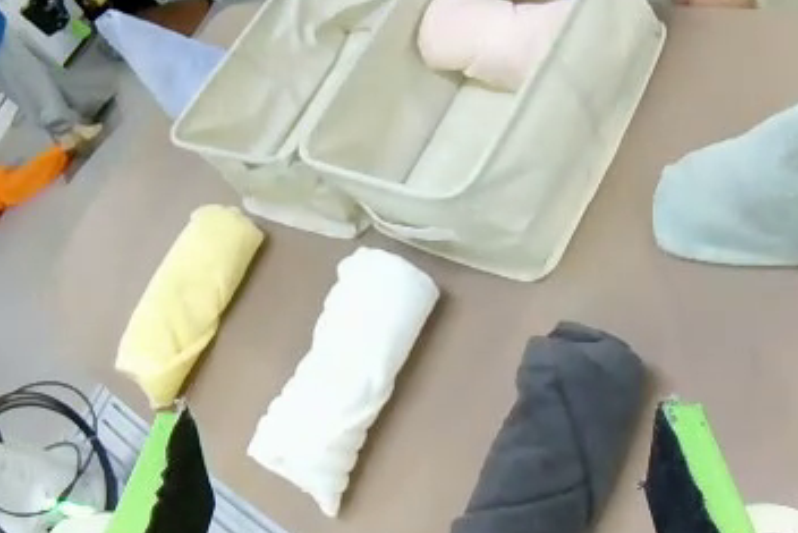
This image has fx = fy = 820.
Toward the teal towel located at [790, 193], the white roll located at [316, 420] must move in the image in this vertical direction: up.
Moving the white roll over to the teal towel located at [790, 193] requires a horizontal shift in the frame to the right.
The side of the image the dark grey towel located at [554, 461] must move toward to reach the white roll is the left.
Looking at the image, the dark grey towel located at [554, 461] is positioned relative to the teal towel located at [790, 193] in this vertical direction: down.
